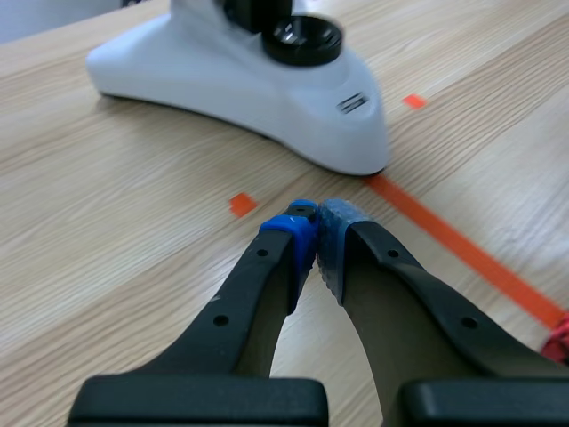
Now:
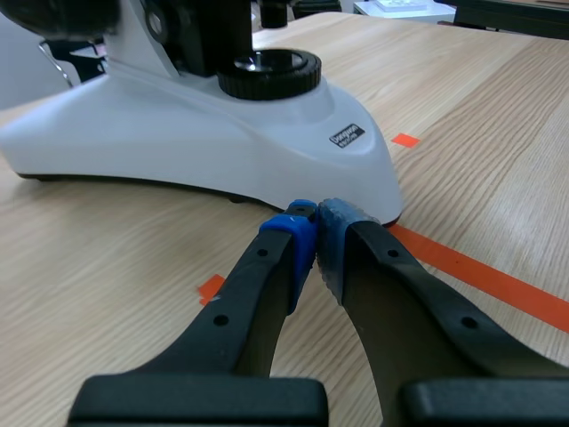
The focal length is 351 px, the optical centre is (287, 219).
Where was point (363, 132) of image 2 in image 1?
[367, 100]
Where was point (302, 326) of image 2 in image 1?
hidden
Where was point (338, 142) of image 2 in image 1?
[343, 108]
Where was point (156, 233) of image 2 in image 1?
[202, 155]
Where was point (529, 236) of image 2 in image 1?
[479, 199]
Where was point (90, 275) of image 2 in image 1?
[155, 180]
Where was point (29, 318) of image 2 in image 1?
[118, 203]
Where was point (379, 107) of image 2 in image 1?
[402, 63]
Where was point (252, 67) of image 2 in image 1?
[288, 37]
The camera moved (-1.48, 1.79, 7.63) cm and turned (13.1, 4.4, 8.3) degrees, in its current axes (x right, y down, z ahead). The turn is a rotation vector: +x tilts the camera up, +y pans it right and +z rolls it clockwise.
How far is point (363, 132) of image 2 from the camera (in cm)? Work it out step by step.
In image 1: (367, 100)
Lens distortion: small
Corrected for the turn = (367, 100) rotated by (-13.1, -4.4, -8.3) degrees = (325, 177)
Parallax in y = 177 - 132 = 45 px
Pixels from centre = 177 - 219 = -42 px
Depth = (focal length * move down - pixels from centre * move ahead) / parallax = (351 * 1.79 - (-42) * 7.63) / 45 = (628.29 - (-320.46)) / 45 = 948.75 / 45 = 21.1 cm
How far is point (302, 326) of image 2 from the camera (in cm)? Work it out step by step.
In image 1: hidden, so can't triangulate
Depth by eye ≈ 17.1 cm
